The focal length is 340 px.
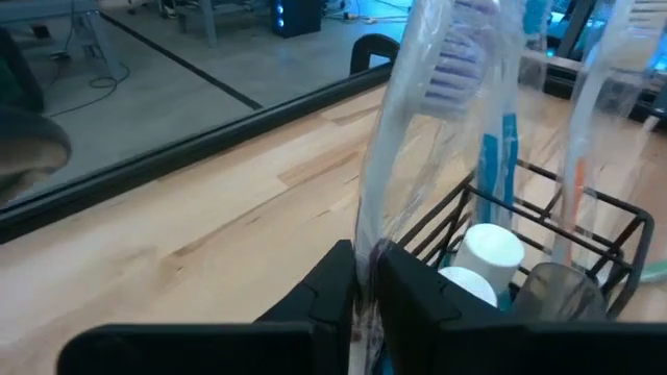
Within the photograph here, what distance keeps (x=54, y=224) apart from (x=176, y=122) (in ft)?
6.35

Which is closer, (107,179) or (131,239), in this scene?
(131,239)

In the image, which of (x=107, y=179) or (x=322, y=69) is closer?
(x=107, y=179)

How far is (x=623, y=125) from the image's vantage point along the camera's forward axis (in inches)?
16.60

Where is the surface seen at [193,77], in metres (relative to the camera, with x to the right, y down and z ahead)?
(-1.065, -0.848, 2.515)

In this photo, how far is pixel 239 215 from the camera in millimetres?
282

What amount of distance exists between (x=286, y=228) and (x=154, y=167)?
0.473 feet

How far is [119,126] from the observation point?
195.6 cm

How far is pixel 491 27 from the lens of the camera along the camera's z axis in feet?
0.30

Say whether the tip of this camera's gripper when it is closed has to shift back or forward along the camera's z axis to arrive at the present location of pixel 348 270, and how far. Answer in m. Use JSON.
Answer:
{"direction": "back", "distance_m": 0.028}

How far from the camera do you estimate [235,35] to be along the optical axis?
10.842 ft

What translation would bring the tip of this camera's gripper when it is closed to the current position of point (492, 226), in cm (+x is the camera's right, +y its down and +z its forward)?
(5.3, -0.5, 2.6)

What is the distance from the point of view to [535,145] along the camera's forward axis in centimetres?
37.9

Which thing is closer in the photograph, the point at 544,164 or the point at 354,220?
the point at 354,220

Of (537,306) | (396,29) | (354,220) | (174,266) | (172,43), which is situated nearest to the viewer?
(537,306)

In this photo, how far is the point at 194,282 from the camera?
23.0 cm

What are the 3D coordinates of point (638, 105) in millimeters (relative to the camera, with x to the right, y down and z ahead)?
(388, -109, 428)

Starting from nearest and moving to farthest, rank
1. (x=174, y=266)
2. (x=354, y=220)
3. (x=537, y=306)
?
(x=537, y=306) < (x=174, y=266) < (x=354, y=220)

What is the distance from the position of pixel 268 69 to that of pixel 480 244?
9.232 feet

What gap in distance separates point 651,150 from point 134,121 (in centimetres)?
228.2

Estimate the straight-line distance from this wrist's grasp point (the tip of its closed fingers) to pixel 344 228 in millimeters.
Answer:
165

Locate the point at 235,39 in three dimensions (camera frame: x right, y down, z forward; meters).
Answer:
(-0.965, -1.457, 3.224)

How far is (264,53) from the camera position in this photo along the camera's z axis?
296.4 cm

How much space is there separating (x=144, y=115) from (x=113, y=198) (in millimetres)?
2079

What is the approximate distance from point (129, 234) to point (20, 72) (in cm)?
257.3

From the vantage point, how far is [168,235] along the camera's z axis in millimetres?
262

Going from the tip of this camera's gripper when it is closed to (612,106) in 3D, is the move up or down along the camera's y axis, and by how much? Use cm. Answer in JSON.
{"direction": "up", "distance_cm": 5.3}
